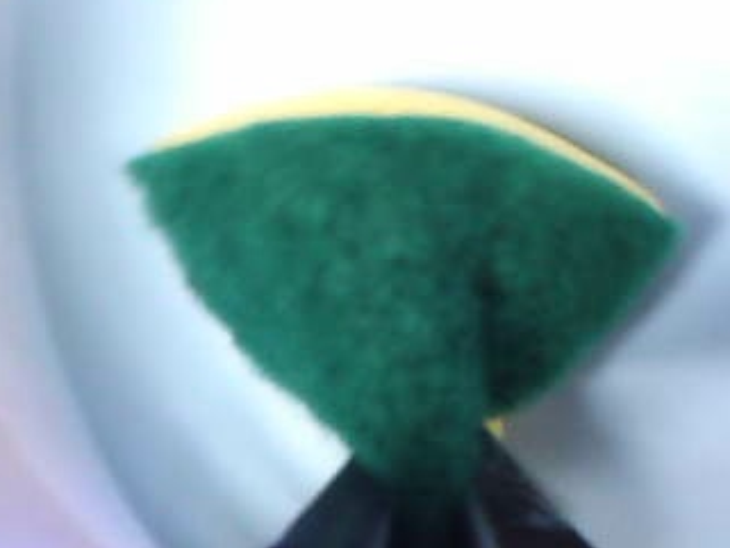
- Can you tell me which is farther away, the surface at (x=233, y=112) or the surface at (x=681, y=92)? Tell me briefly.
- That's the surface at (x=233, y=112).
- What's the depth of the surface at (x=719, y=167) in this frame? Tell me briefly.
- Approximately 16.0 cm.
- Is the surface at (x=394, y=494) further away from the camera than the surface at (x=205, y=321)?
- No
- Quick one: depth of the surface at (x=142, y=96)? Tell me briefly.
- Roughly 18.8 cm.
- how far away is the surface at (x=719, y=167) from the surface at (x=394, y=494)
Tell me briefly.
- ~8.3 cm
- Straight-line distance, the surface at (x=233, y=112) to the surface at (x=681, y=92)? Tell me briefly.
- Best guess: 7.6 cm.
